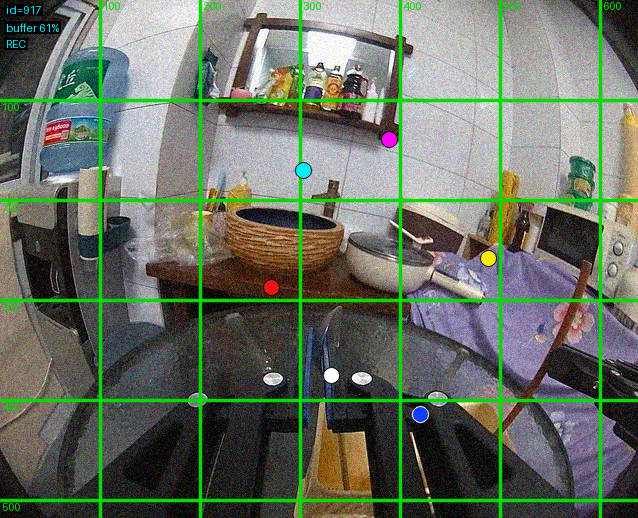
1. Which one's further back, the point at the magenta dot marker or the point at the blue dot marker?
point at the magenta dot marker
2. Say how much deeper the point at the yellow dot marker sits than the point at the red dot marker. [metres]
0.234
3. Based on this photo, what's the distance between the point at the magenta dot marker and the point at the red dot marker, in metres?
0.776
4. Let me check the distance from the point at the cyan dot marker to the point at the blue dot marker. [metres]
1.018
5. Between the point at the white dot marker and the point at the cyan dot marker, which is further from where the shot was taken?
point at the cyan dot marker
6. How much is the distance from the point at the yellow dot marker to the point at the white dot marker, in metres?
1.063
